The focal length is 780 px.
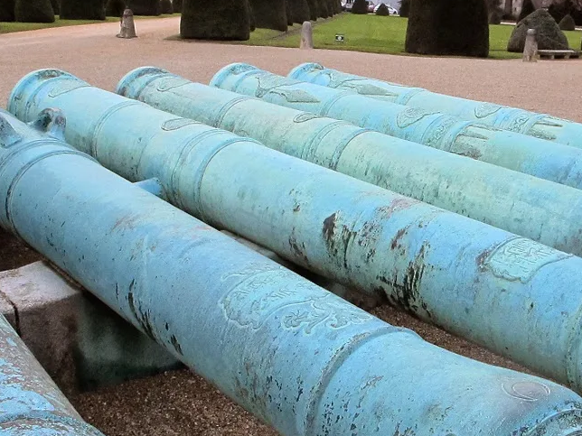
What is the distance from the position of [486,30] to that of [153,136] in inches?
640

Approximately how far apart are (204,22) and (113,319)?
17.0 meters

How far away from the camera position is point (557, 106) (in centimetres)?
1159

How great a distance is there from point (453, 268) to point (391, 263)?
30 cm

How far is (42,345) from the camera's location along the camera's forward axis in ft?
11.5

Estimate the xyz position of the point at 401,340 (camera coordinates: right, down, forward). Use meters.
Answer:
(0.30, 0.34, 2.12)

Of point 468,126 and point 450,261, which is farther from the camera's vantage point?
point 468,126

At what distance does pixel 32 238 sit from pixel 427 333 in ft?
6.90

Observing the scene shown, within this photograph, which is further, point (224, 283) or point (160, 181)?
point (160, 181)

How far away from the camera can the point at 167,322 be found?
9.11 ft

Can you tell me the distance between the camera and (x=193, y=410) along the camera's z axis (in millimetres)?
3511

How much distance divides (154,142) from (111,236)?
144 centimetres

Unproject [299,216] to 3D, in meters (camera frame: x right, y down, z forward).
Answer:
(0.04, -0.01, 3.54)

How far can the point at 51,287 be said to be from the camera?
11.9ft

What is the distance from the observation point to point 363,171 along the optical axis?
168 inches

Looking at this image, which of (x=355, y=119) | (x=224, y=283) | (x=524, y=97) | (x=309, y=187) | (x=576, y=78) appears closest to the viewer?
(x=224, y=283)

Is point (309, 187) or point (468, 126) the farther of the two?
point (468, 126)

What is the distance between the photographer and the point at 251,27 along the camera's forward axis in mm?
23415

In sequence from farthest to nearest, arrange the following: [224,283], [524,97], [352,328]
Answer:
[524,97] > [224,283] > [352,328]

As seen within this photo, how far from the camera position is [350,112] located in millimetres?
5661

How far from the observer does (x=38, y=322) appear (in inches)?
137

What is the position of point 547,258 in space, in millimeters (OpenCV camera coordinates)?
(925, 146, 2775)

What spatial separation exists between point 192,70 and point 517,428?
12669mm
